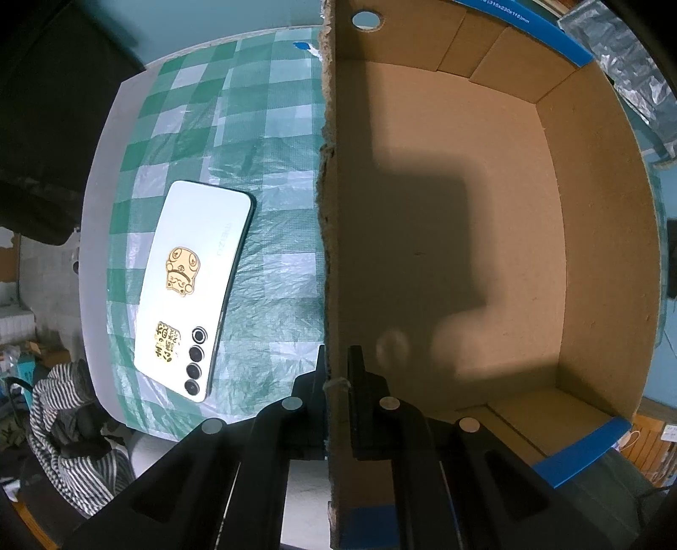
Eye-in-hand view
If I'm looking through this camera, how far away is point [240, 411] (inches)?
Approx. 6.9 inches
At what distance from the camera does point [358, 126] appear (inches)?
Approx. 6.6 inches
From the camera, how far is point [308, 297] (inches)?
Approx. 6.8 inches
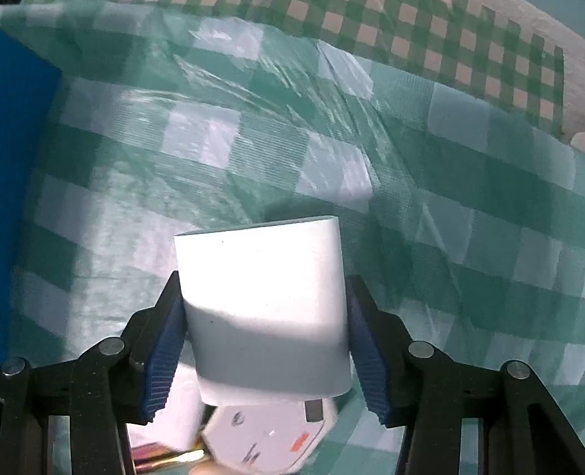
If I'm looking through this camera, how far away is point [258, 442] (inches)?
Approx. 5.8 inches
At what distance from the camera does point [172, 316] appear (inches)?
Approx. 3.7 inches
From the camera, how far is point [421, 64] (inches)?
Approx. 19.6 inches
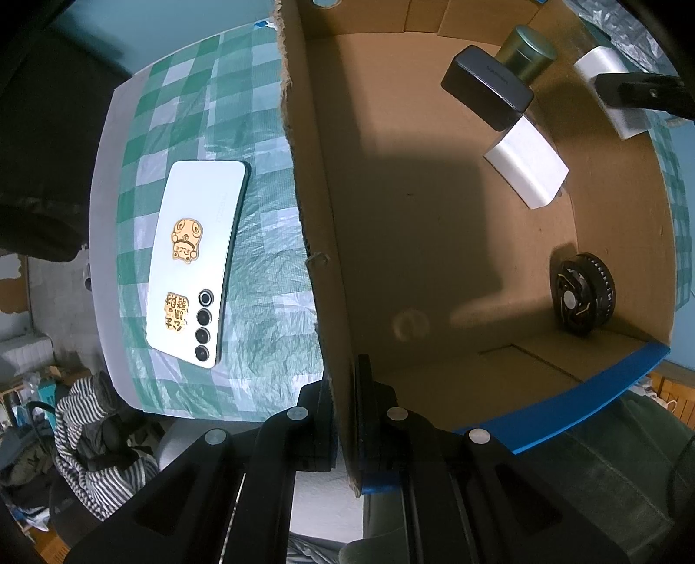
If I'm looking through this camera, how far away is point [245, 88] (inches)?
Approx. 6.6 inches
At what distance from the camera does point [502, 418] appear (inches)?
Approx. 3.7 inches
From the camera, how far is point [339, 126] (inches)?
Approx. 6.7 inches
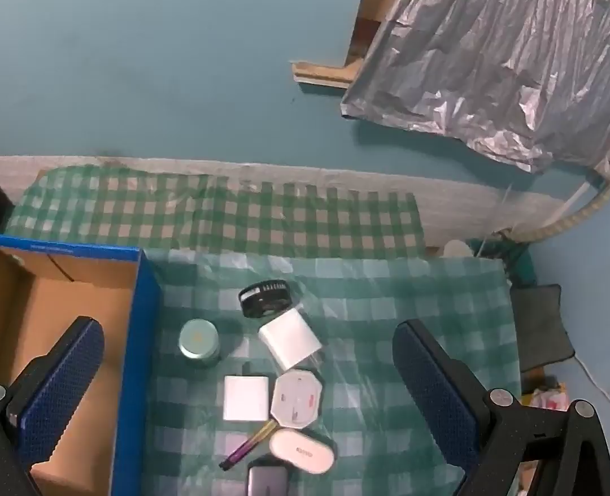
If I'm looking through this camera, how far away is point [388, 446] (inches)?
Approx. 14.7 inches
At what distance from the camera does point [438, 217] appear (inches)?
Approx. 45.6 inches
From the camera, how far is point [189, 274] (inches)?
Approx. 17.2 inches
